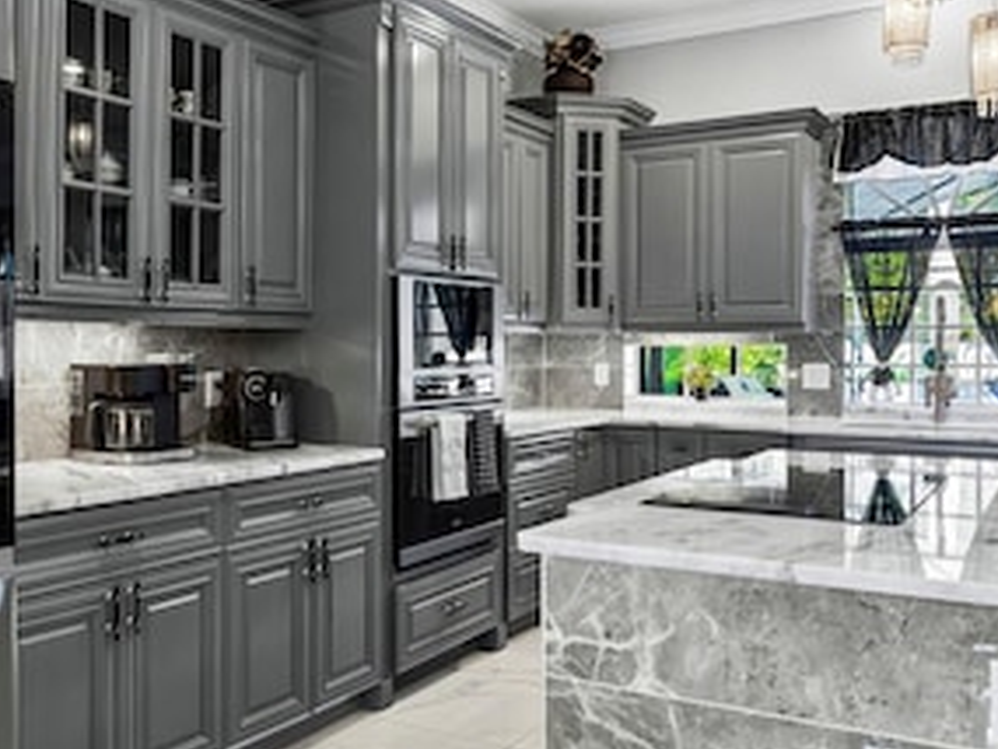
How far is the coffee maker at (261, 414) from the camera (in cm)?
396.9
